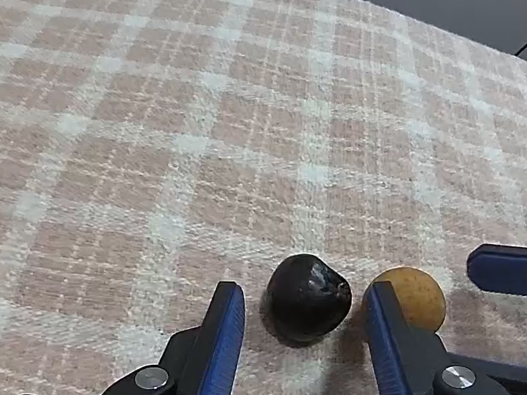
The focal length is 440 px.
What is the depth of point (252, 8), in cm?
23.6
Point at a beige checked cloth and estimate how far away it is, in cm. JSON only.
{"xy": [104, 136], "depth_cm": 15.4}
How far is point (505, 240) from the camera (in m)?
0.181
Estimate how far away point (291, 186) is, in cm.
16.5
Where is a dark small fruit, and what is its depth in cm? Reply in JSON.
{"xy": [307, 294], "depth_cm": 12.2}
